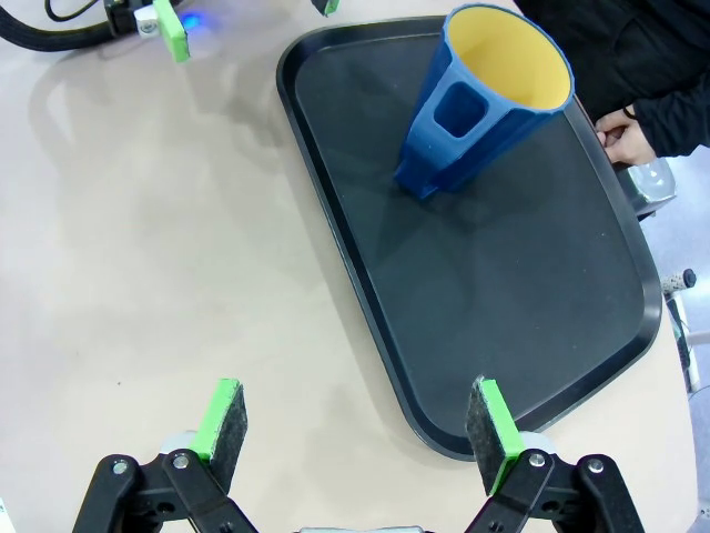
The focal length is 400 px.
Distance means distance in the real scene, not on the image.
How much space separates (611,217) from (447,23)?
0.24 metres

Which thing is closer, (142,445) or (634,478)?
(142,445)

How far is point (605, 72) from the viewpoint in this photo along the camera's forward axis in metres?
0.38

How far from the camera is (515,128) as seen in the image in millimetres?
180

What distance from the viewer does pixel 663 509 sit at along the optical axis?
0.854 feet

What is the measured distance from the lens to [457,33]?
0.19 meters

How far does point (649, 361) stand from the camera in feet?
0.94

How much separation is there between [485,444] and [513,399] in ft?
0.55

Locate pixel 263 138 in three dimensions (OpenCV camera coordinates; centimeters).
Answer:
(-6.7, -9.8, 26.9)

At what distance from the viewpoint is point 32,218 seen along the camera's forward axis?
22.8 centimetres

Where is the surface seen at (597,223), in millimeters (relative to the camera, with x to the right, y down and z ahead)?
(208, -45, 301)

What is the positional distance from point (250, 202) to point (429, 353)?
155mm

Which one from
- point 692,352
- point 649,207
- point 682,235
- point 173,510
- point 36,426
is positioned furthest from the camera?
point 682,235

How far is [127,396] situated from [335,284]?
0.16m

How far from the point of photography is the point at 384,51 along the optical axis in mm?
300

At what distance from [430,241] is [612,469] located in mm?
206

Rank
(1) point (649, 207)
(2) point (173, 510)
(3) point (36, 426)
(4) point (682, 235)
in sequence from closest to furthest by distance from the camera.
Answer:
(2) point (173, 510) → (3) point (36, 426) → (1) point (649, 207) → (4) point (682, 235)

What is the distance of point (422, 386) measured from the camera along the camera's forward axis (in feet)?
0.81

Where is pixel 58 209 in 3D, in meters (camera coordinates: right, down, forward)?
(-0.219, -0.048, 0.233)

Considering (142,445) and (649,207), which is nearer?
(142,445)

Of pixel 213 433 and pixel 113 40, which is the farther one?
pixel 113 40

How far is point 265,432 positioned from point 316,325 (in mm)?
75

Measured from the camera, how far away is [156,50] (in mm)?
272
